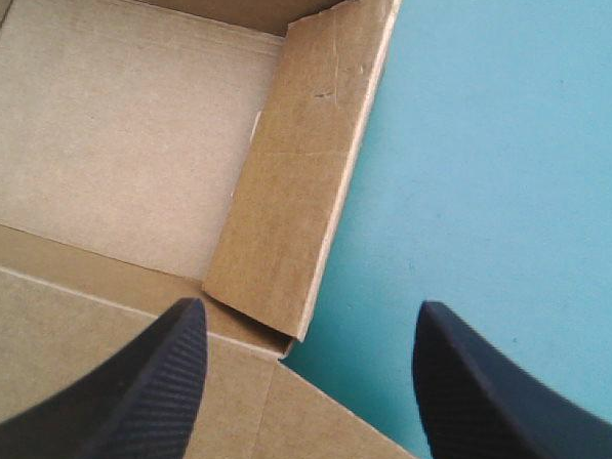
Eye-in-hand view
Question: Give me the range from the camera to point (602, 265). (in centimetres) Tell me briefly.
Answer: It's 31.9 cm away.

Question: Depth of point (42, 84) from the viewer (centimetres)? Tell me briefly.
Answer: The depth is 35.1 cm.

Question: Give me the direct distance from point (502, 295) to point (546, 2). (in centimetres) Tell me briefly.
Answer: approx 19.6 cm

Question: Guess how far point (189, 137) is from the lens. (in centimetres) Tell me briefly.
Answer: It's about 34.2 cm away.

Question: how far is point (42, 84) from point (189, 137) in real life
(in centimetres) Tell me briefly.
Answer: I get 11.2 cm.

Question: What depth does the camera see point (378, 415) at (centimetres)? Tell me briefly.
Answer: 32.1 cm or so.

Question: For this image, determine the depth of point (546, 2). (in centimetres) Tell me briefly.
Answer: Point (546, 2) sits about 33.3 cm away.

